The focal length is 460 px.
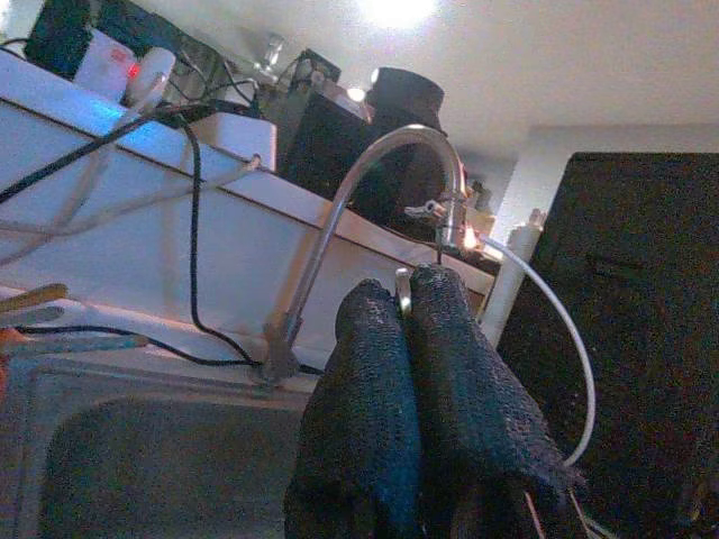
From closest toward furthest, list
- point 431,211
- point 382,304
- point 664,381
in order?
point 382,304
point 431,211
point 664,381

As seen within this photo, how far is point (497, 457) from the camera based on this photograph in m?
0.057

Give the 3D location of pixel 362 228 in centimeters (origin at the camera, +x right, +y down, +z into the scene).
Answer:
(0.3, -5.8, 58.2)

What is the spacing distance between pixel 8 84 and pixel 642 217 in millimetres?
657

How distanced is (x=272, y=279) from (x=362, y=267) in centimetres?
13.5

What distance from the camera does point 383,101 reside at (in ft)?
2.377

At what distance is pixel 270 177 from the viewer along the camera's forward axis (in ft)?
1.636

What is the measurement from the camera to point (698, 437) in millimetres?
460

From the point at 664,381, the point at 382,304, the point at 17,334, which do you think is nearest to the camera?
the point at 382,304

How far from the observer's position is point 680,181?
0.518 metres

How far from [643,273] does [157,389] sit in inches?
21.41

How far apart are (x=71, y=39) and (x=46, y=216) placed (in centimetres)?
17.1

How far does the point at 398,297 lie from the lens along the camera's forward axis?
95mm

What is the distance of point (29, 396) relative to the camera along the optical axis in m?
0.342

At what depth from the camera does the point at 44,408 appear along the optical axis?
1.106ft

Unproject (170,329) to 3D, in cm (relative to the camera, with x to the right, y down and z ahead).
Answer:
(-21.0, 6.1, 50.1)

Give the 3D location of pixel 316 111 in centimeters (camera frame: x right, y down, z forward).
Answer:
(-6.1, -22.5, 62.6)

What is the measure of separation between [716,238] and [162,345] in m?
0.605

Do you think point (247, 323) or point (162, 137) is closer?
point (162, 137)

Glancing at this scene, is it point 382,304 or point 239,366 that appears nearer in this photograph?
point 382,304

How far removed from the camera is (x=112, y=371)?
42.1 centimetres

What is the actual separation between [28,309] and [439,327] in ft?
1.215

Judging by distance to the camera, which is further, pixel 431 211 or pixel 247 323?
pixel 247 323
